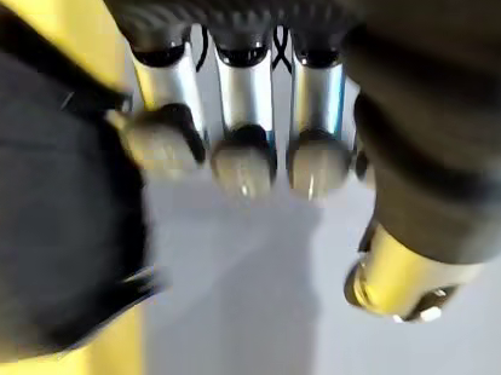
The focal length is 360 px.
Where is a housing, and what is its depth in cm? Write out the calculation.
Position in the image: (35, 215)
Endpoints: (30, 26), (30, 357)
Span in pixels = 357 − 26 = 331 px
Real span ≈ 19.5 cm
Distance = focal length × real span / span in pixels = 360 × 19.5 / 331 = 21.2 cm
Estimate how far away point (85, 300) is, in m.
0.25
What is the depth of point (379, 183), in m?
0.07
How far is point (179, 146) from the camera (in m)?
0.11
